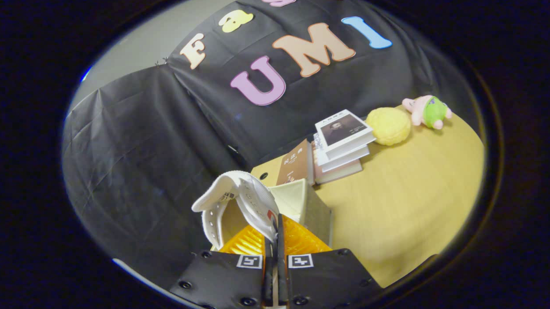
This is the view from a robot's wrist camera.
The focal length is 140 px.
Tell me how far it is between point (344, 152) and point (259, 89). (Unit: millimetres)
692 mm

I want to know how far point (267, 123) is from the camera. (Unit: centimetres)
96.2 cm

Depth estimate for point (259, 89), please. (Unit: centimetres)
82.0 cm

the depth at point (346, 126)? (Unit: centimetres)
46.9 cm

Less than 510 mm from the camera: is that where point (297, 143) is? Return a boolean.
false

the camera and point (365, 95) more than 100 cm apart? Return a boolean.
false

